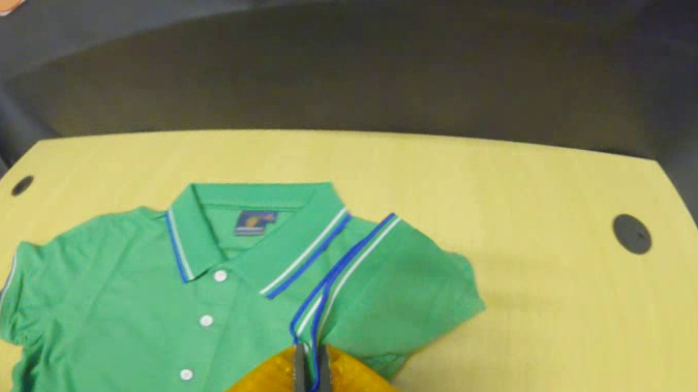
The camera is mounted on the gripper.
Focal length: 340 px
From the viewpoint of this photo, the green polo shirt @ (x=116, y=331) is 7.7 inches away.
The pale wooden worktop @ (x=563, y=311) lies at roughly 8.0 inches from the camera.
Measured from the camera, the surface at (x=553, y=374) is 6.5 inches away.
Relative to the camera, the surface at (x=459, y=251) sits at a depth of 10.2 inches.
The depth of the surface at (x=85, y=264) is 9.6 inches.
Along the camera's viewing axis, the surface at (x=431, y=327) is 7.5 inches out.
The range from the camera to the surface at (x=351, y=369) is 4.7 inches.
